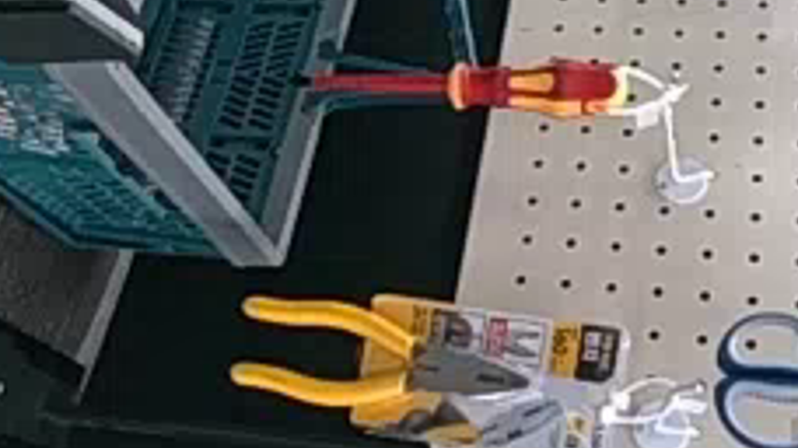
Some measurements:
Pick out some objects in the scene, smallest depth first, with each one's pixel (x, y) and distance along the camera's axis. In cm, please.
1. yellow pliers: [425, 369], 38.8 cm
2. white pegboard hook: [680, 180], 49.4 cm

